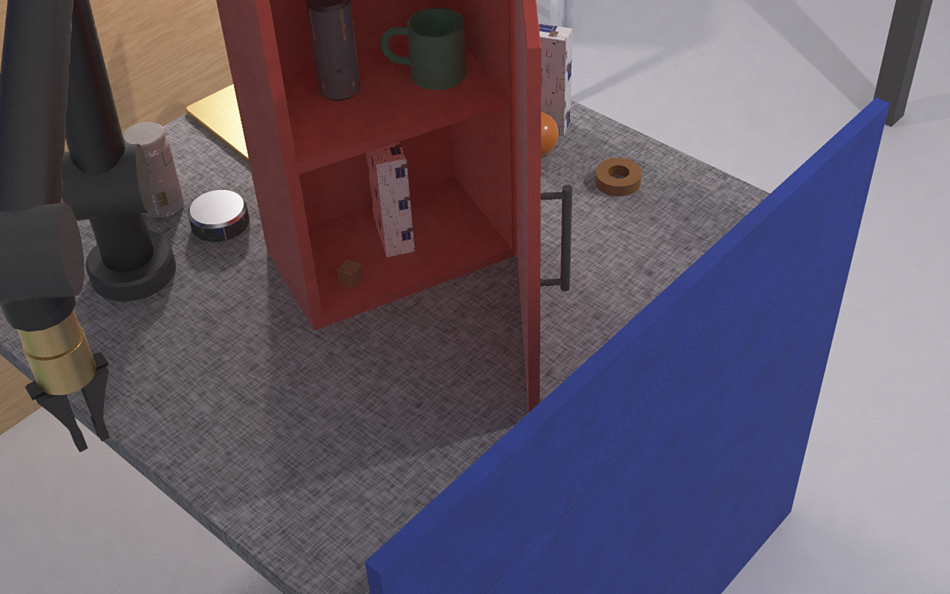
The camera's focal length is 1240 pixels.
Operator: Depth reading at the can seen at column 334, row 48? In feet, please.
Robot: Approximately 4.9 ft
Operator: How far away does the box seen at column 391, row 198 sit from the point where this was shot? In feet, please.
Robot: Approximately 5.4 ft
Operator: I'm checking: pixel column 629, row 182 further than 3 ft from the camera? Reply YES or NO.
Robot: YES
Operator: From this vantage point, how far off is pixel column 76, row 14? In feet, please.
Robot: Approximately 4.8 ft
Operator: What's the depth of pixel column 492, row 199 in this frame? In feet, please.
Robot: Approximately 5.7 ft
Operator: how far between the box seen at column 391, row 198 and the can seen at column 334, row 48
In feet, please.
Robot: Approximately 0.8 ft
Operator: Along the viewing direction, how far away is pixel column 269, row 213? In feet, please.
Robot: Approximately 5.4 ft
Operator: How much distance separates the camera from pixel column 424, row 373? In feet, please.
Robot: Approximately 5.2 ft
